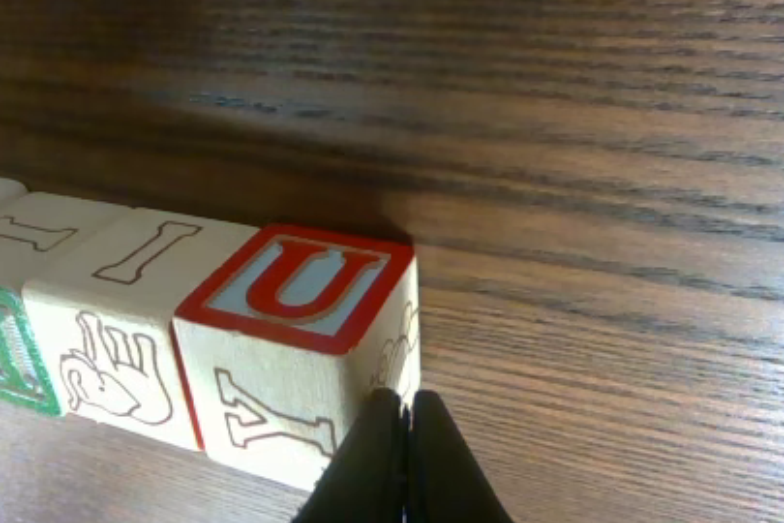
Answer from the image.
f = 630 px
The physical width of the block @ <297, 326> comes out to 4.2 centimeters.
